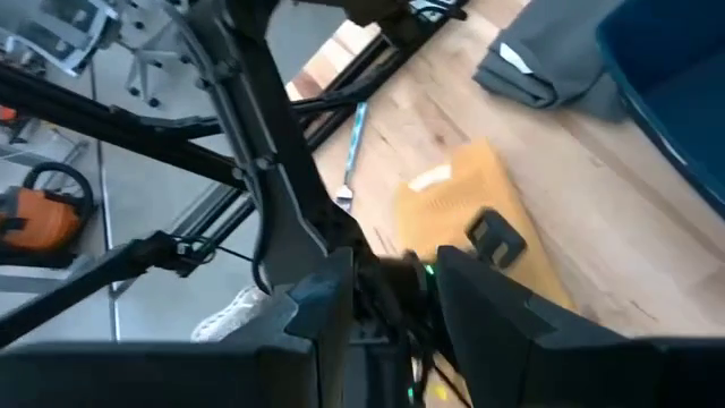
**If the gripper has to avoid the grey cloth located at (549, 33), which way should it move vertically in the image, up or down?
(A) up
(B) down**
B

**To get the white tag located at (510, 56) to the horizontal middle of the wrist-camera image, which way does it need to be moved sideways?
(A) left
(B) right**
A

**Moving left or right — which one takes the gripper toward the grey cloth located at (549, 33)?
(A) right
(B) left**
A

